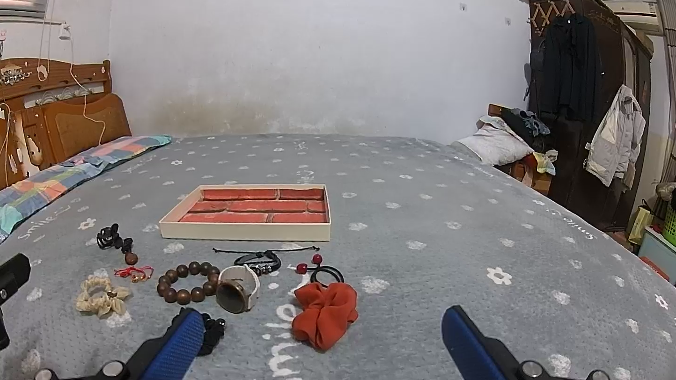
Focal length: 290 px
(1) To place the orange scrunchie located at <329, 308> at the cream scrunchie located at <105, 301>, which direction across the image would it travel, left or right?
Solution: Left
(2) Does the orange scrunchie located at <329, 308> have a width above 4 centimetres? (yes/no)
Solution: Yes
